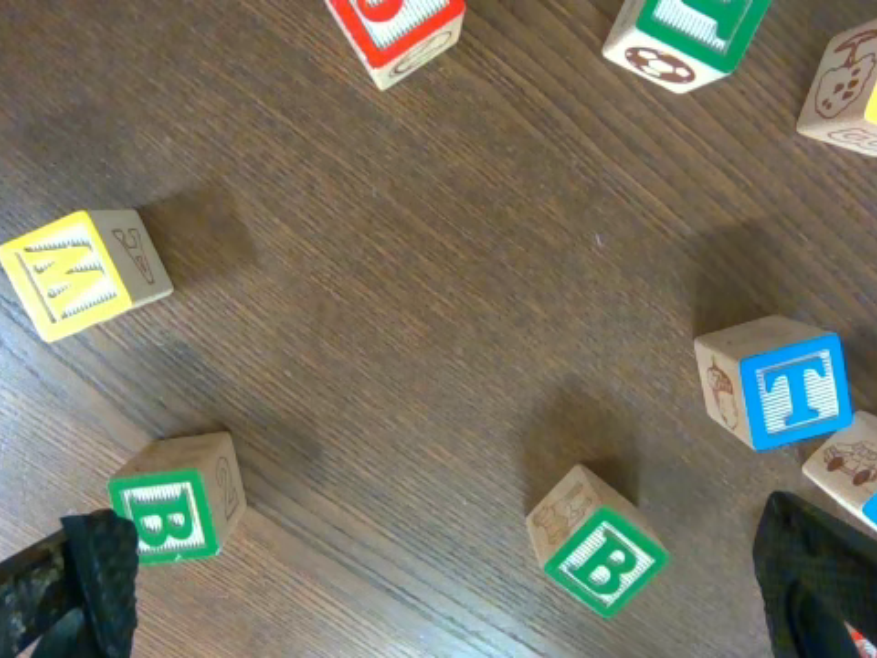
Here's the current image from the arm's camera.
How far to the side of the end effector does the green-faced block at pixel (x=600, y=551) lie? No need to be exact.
5 cm to the right
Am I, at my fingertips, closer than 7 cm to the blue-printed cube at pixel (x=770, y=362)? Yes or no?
No
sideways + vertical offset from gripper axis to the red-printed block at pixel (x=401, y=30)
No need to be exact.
1 cm to the left and 7 cm up
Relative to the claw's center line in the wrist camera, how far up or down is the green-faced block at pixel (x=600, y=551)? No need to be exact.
7 cm down
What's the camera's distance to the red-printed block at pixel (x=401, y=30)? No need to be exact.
16 cm
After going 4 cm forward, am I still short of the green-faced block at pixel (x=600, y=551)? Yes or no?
Yes
